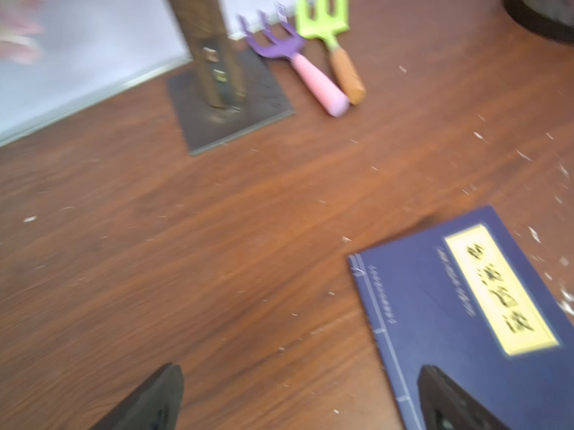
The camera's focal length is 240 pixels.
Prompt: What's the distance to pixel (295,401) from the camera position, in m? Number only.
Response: 0.194

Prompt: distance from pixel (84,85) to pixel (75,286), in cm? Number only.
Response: 29.3

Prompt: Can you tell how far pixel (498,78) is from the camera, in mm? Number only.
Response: 311

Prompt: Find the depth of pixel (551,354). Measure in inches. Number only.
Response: 6.9

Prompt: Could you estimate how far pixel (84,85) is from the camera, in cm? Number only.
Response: 38.8

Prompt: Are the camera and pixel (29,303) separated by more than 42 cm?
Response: No

